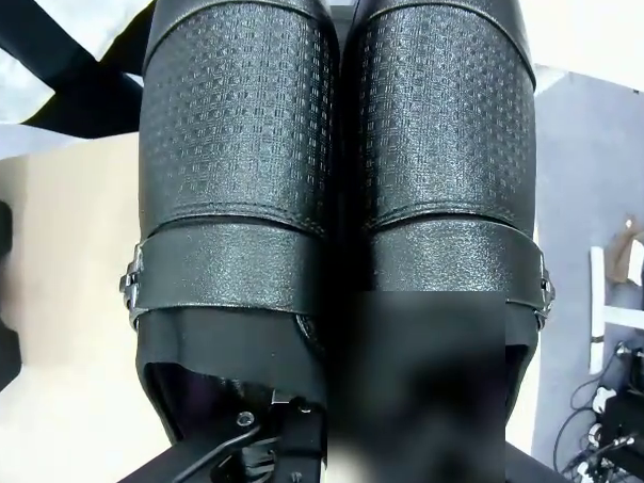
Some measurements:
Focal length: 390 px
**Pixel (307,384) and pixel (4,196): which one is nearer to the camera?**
pixel (307,384)

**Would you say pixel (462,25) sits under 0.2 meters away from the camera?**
Yes

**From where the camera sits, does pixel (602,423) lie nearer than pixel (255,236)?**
No

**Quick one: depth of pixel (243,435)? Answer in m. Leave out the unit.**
0.097

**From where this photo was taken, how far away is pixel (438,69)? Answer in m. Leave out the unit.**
0.107

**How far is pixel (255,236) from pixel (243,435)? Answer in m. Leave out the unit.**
0.056

